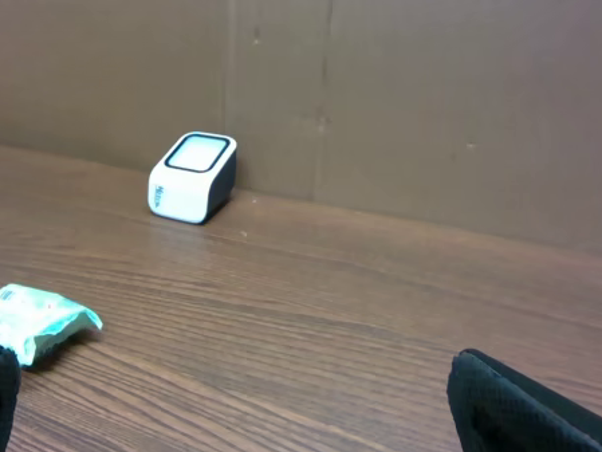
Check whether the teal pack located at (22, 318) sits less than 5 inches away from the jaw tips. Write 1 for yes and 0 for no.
0

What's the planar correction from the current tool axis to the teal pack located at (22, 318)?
7.0 inches left, then 5.9 inches down

